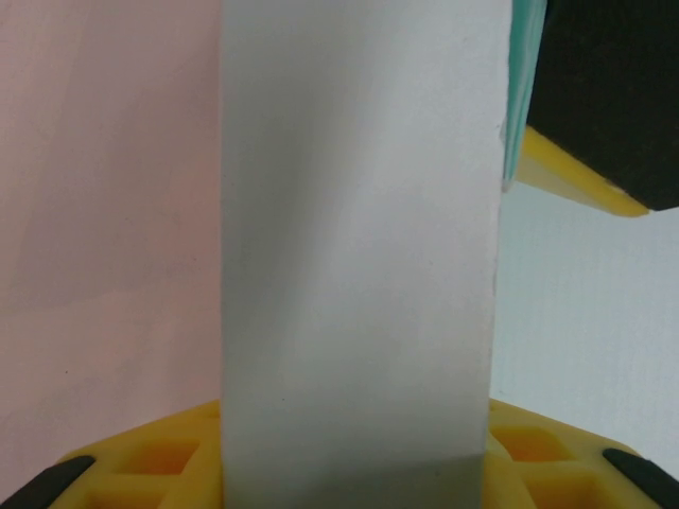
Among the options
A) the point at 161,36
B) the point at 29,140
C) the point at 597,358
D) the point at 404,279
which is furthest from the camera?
the point at 29,140

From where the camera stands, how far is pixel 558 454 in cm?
6.4

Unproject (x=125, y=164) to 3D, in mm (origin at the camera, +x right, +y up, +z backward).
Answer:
(-93, 39, -180)

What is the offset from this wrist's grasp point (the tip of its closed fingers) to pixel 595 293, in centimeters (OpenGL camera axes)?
(8.6, 2.1, -4.8)

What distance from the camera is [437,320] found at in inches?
2.29

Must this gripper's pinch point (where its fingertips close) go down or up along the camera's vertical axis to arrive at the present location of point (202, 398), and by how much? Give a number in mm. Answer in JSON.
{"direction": "down", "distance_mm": 28}

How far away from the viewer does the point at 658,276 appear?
0.137 m

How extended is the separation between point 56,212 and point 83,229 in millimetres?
16

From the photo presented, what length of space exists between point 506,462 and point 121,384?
184 mm

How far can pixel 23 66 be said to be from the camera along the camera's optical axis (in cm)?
18.8

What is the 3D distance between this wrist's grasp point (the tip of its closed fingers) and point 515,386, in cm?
8.5

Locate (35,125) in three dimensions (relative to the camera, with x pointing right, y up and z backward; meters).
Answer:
(-0.140, 0.059, -0.190)

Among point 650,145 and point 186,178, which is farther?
point 186,178

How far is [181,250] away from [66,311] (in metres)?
0.070

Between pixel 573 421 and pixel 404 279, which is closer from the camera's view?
pixel 404 279

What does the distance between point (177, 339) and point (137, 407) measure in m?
0.041

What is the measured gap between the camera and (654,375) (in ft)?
0.458

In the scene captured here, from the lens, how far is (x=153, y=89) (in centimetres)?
17.4

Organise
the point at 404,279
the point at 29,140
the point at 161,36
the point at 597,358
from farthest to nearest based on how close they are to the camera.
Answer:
the point at 29,140, the point at 161,36, the point at 597,358, the point at 404,279

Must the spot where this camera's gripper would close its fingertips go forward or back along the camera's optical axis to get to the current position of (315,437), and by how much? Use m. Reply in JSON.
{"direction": "back", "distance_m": 0.034}

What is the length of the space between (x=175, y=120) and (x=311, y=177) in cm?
14.0

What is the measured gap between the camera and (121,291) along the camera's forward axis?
0.187 metres

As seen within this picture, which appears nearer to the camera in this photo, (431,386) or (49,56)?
(431,386)

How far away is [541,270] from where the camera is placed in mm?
145

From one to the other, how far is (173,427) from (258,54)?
62 mm

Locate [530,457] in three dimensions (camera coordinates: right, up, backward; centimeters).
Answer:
(3.2, -3.5, -7.0)

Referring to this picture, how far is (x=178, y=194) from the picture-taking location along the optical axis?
0.176 metres
